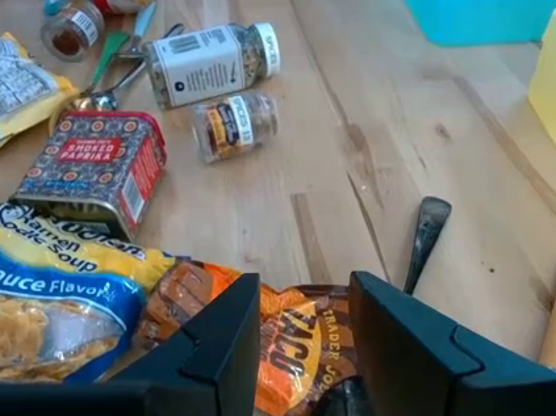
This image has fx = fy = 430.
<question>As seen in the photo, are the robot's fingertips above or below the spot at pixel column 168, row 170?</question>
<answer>below</answer>
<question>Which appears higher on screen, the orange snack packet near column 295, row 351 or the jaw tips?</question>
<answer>the jaw tips</answer>
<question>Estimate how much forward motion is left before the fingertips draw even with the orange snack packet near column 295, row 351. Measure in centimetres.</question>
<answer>8.0 centimetres</answer>
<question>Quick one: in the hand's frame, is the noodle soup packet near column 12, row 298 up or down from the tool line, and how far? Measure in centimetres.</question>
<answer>4.4 centimetres down</answer>
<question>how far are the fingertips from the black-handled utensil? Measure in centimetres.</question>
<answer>17.7 centimetres</answer>
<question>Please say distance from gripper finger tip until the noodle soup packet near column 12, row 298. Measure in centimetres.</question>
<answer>15.4 centimetres</answer>
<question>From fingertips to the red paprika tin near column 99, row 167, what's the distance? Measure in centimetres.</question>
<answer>18.9 centimetres</answer>
